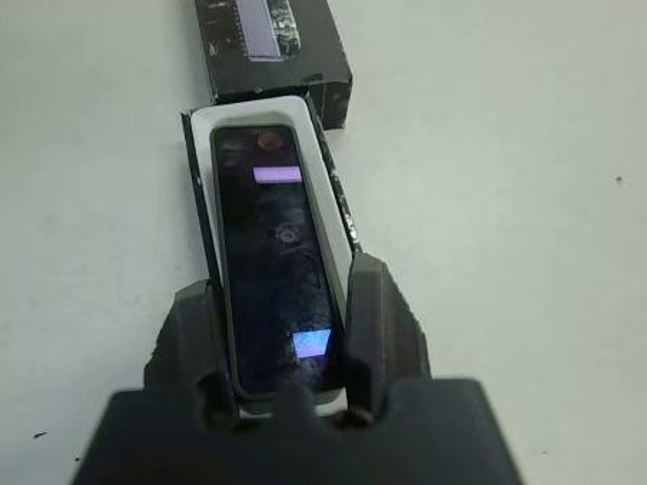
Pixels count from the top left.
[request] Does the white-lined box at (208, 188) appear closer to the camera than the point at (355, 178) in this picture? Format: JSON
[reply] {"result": true}
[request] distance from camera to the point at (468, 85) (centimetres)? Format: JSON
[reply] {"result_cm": 20.9}
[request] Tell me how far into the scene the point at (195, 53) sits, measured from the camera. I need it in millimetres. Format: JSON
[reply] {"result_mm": 205}
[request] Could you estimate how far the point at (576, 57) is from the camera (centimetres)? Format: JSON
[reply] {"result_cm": 22.5}
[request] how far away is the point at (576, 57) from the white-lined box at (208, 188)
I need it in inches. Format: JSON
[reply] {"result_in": 7.7}
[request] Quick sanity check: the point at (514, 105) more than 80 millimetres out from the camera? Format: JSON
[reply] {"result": true}
